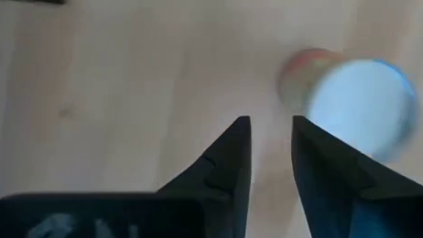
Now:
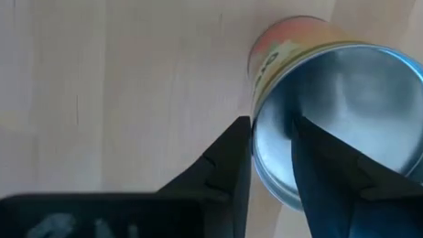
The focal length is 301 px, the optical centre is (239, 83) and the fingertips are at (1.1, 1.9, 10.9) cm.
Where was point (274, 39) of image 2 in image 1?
[300, 64]
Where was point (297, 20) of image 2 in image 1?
[315, 52]
